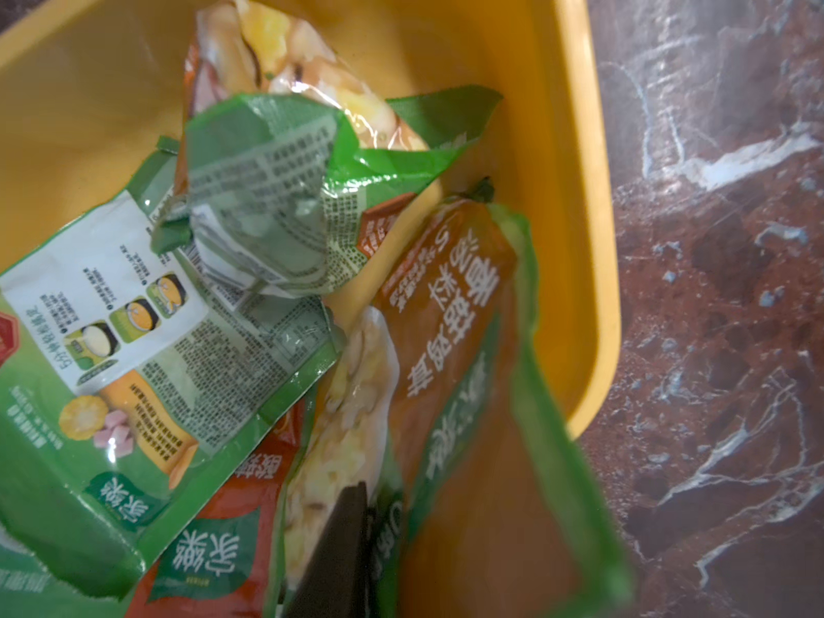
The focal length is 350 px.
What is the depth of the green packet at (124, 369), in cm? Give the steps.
True size ~ 12.3 cm
Opposite edges: (17, 263), (229, 474)
Size in pixels = sqrt((229 - 17)**2 + (474 - 263)**2) = 299 px
Distance from the camera = focal length * true size / size in pixels = 350 * 12.3 / 299 = 14.4 cm
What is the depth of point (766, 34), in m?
0.114
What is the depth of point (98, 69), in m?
0.110
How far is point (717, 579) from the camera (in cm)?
19.1
